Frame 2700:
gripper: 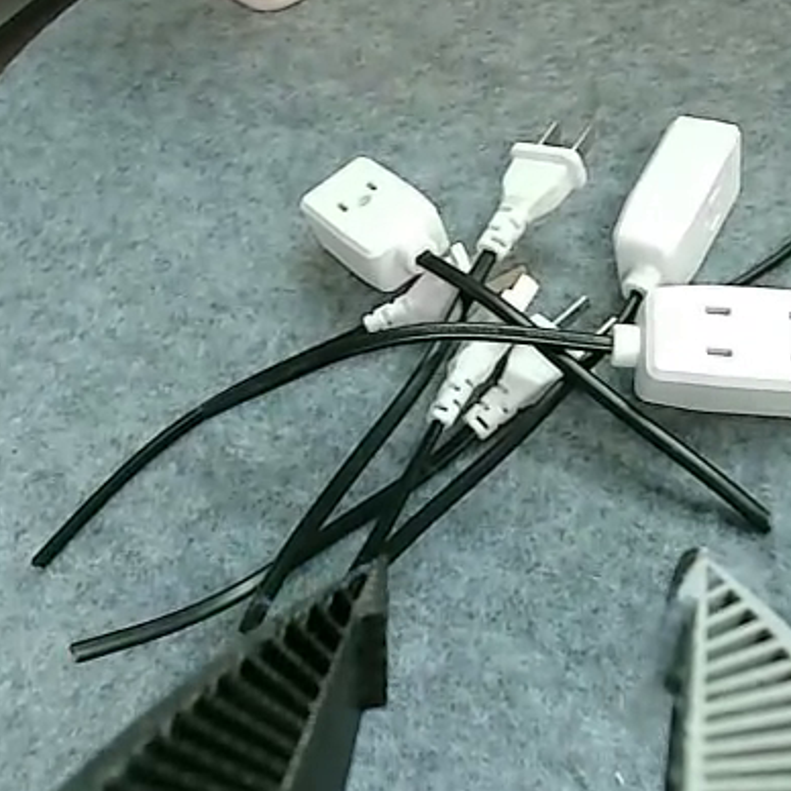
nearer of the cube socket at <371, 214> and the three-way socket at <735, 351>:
The three-way socket.
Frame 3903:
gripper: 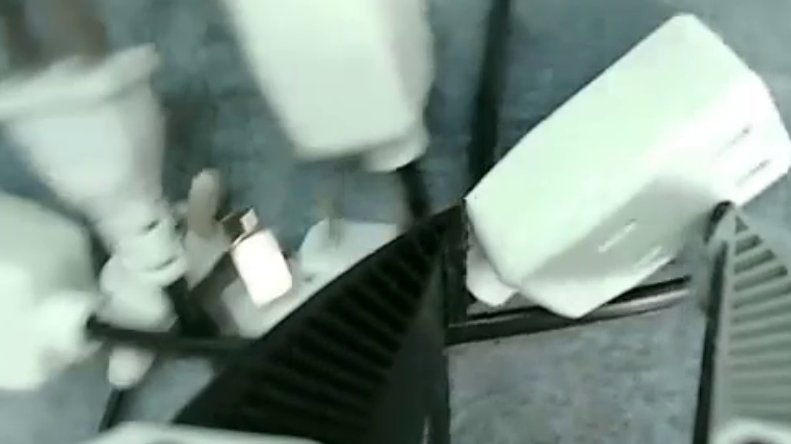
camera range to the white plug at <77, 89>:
4 in.
